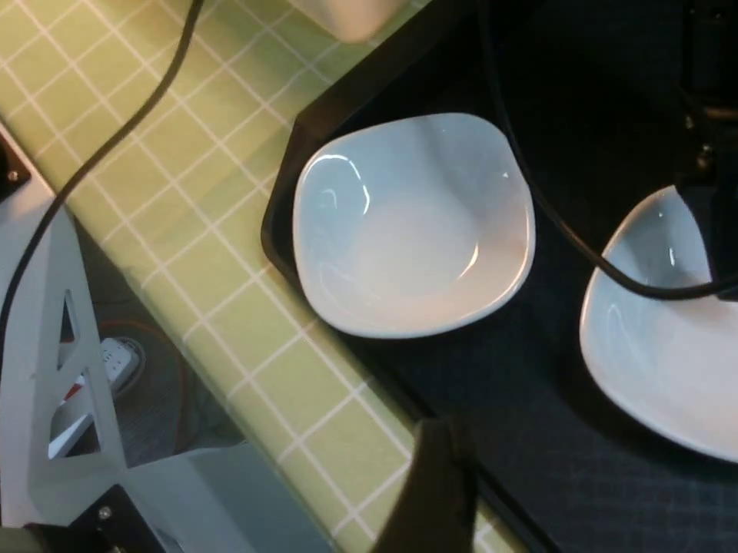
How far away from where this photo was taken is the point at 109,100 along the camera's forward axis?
0.497 m

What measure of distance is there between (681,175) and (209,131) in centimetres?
30.4

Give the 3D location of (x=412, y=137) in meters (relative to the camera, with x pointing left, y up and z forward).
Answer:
(-0.025, 0.078, 0.395)

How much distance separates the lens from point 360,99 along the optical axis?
1.345ft

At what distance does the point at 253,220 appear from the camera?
43.3 centimetres

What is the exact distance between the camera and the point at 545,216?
0.384m

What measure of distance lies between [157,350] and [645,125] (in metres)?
1.006

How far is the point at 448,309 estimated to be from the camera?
357mm

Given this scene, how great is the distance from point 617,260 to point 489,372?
8.6 centimetres

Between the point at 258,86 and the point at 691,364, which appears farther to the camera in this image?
the point at 258,86

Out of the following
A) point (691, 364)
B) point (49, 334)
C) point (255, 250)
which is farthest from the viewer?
point (49, 334)

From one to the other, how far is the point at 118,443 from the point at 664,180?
1.590 feet

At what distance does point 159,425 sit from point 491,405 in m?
0.934

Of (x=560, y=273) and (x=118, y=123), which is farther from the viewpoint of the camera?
(x=118, y=123)

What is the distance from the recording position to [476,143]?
383 millimetres

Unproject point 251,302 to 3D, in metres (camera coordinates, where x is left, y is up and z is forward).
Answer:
(0.069, -0.016, 0.412)

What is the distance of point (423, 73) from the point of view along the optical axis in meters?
0.419

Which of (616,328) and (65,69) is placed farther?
(65,69)

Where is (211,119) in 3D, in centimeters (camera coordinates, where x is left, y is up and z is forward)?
(10.6, 10.5, 47.0)

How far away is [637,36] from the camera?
1.350 ft

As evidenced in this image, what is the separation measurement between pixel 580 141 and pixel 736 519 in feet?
0.686

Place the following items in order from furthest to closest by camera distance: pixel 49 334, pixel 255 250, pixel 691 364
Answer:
1. pixel 49 334
2. pixel 255 250
3. pixel 691 364

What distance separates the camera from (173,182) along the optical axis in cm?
45.9
